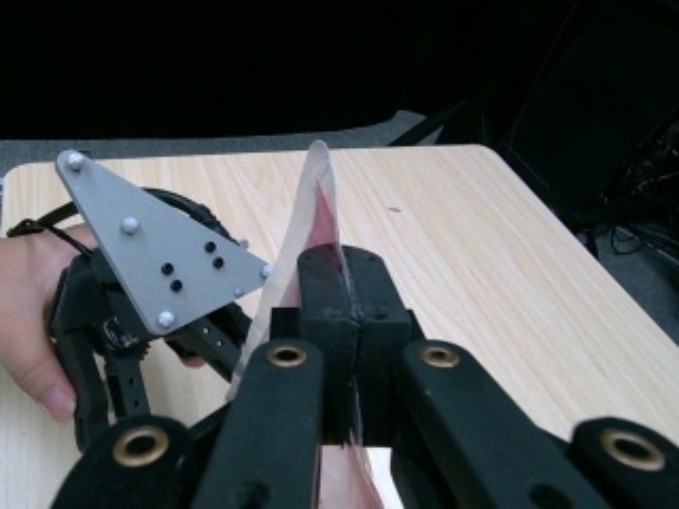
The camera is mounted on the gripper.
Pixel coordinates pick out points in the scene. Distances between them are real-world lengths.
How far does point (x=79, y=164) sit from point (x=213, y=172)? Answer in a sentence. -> It's about 34.0 centimetres.
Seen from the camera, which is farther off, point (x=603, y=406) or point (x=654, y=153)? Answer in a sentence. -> That's point (x=654, y=153).
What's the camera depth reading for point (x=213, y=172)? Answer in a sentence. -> The depth is 47.7 centimetres.
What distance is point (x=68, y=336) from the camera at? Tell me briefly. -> Estimated at 18.7 centimetres.
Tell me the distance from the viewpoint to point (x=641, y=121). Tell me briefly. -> Close to 132.3 centimetres.
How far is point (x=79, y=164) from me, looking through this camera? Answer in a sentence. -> That's 14.4 centimetres.
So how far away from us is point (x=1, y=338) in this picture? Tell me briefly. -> Around 20.2 centimetres.
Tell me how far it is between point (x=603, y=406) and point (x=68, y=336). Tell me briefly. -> approx 42.0 centimetres
